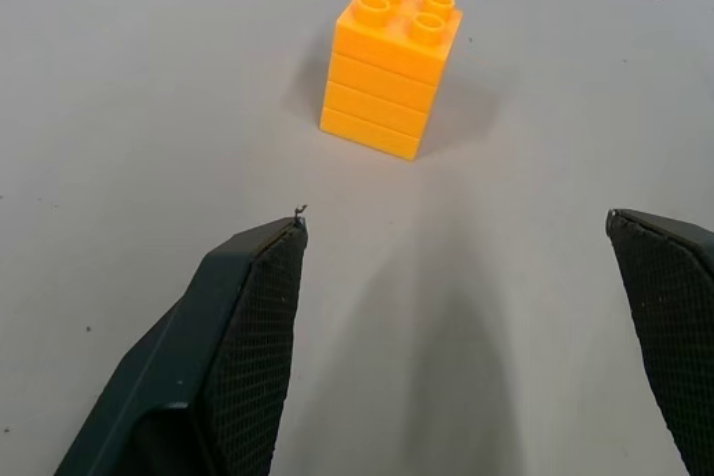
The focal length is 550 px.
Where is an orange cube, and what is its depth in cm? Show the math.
Location: (394, 63)
Endpoints: (332, 45), (441, 81)
Size in the image = sqrt((441 - 332)^2 + (81 - 45)^2) = 115 px
Real size: about 3.3 cm
Distance from the camera = focal length * real size / size in the image = 550 * 3.3 / 115 = 15.8 cm
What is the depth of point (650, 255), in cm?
8.6
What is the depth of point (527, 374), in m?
0.13
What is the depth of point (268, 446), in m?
0.07
